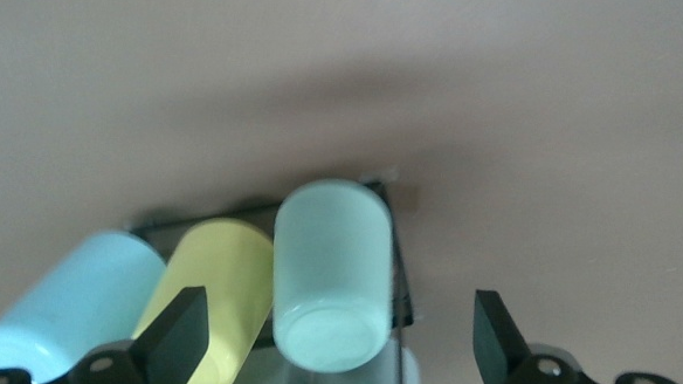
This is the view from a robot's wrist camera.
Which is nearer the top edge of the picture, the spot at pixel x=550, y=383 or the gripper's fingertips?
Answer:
The gripper's fingertips
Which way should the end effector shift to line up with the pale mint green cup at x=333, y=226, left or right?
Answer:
Left
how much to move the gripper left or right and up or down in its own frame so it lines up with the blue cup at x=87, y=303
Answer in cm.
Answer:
15.5 cm to the left, 4.8 cm down
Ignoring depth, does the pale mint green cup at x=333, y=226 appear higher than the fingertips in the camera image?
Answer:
Yes
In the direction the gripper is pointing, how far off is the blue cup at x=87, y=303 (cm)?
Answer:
9.2 cm
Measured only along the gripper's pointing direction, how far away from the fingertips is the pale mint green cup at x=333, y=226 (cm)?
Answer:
8.3 cm
